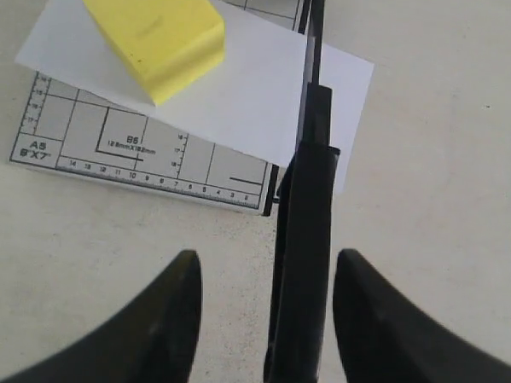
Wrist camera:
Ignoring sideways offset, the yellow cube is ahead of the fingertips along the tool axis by 161 millimetres.
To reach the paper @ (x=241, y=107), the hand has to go left.
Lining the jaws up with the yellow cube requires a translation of 60 millimetres to the left and 60 millimetres up.
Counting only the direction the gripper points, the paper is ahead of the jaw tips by 202 millimetres.
